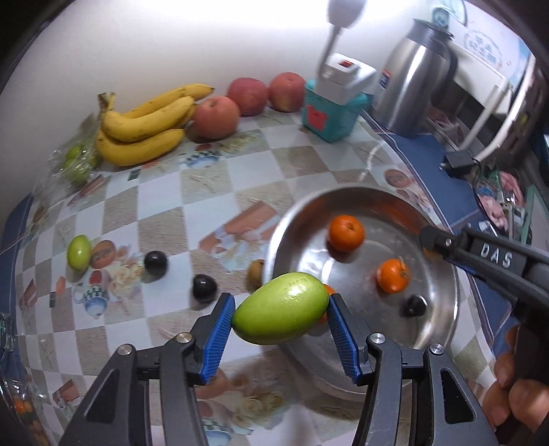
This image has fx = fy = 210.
Quick check: how far is the spot at [109, 304] from the spot at [126, 374] in inches?
Answer:
I get 7.8 inches.
From the viewpoint of this shot, is the spot at [126, 374] under 4 inches away? Reply YES or NO.
Answer:
YES
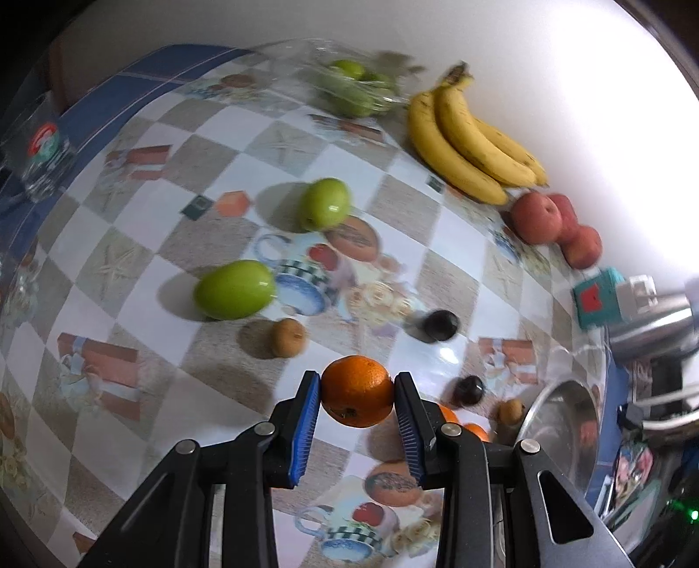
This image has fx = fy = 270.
Quick check: how far is the spot at [194, 331] from the spot at [267, 284] in inches?
Answer:
I get 2.6 inches.
From the viewpoint of this shot, is the spot at [267, 284] under 16 inches away? Reply YES or NO.
Answer:
YES
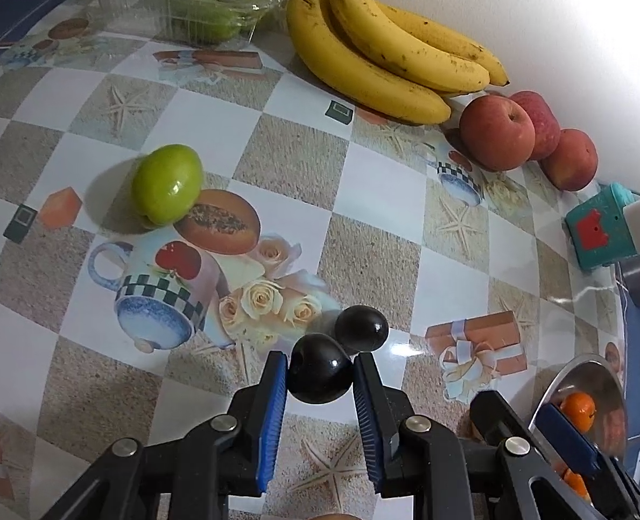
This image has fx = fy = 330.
Quick check: how far is the spot at [153, 225] from the spot at [37, 259] in inches?
Answer:
I get 3.3 inches.
From the viewpoint of this shot, is the spot at [220, 424] under 1.3 inches away? Reply YES or NO.
Answer:
NO
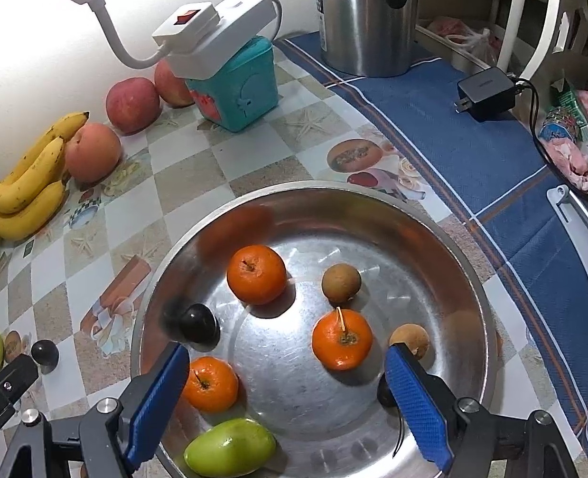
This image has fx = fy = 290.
Quick check: how far is the spot at [252, 402] from the spot at [315, 197] in inches?
Answer:
I get 5.9 inches.
From the viewpoint of this shot, is the spot at [315, 197] under 3.5 inches away? Reply YES or NO.
Answer:
NO
